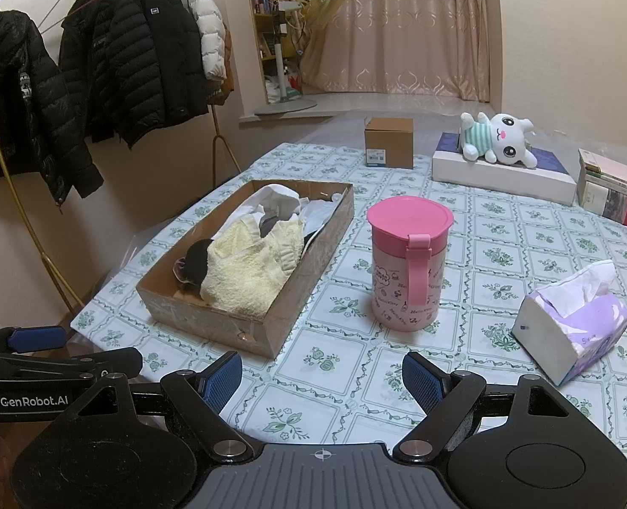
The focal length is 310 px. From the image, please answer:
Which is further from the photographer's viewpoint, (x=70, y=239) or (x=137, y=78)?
(x=70, y=239)

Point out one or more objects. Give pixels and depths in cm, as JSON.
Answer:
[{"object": "small brown carton", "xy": [389, 142], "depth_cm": 73.9}, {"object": "flat white box", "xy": [501, 178], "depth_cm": 60.7}, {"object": "purple tissue pack", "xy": [574, 323], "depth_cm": 23.5}, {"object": "pink-lidded tumbler", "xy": [408, 267], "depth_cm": 29.7}, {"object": "white bunny plush", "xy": [499, 138], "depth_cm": 58.1}]

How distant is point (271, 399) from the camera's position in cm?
30.1

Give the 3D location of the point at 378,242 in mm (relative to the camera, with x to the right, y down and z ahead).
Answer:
(66, -12, 321)

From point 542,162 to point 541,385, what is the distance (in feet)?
2.630

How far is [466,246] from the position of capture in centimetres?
47.6

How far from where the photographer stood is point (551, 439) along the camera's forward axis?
46mm

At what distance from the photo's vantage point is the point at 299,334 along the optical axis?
374 mm

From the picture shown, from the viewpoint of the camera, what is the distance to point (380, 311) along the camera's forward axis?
1.194 ft

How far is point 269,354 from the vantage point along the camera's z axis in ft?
1.121

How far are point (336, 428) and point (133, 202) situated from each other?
5.080 ft

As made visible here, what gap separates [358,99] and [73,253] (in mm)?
1858

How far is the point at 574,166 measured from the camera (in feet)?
2.408

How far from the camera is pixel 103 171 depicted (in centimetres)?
122.2

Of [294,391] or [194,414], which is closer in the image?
[194,414]

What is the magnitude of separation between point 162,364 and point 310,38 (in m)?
2.421

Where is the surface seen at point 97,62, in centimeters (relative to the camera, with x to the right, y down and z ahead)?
(-80.1, -73.4, 81.3)

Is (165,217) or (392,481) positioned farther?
(165,217)
